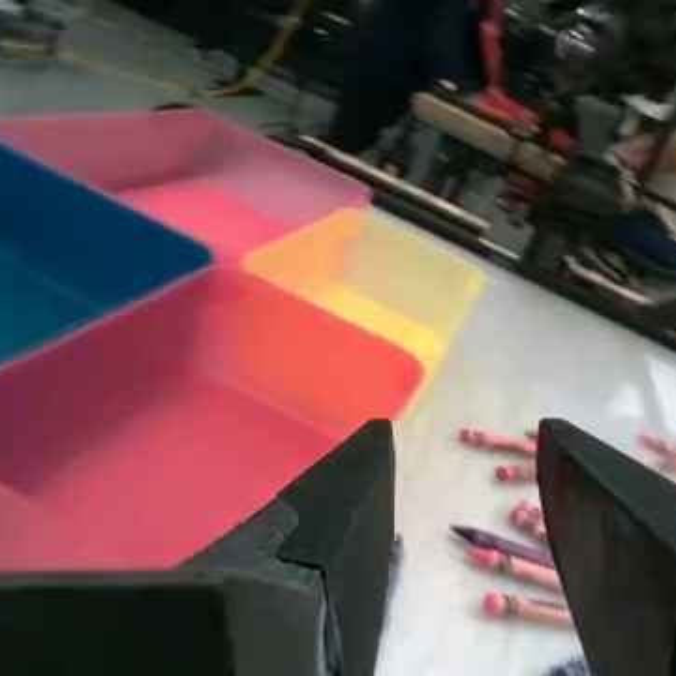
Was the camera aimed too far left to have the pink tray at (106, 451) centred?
no
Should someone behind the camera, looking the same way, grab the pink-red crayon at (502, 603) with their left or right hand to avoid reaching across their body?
right
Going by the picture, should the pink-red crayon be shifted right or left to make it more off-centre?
right
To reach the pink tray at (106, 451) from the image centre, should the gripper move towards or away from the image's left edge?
towards
